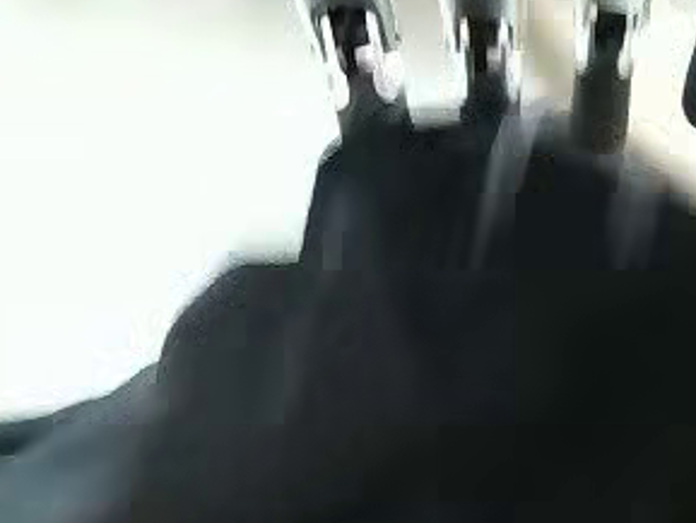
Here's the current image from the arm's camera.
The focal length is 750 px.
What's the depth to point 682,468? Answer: 8.7 cm.
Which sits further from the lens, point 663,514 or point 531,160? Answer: Point 531,160.
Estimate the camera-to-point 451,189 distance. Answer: 13.0 cm.
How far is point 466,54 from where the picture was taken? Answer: 13.9 cm.
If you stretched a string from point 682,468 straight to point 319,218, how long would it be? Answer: 7.5 cm.
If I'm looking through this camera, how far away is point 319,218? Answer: 13.6 cm.
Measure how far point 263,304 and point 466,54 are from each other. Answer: 5.9 cm.
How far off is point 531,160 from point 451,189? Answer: 1.5 cm.
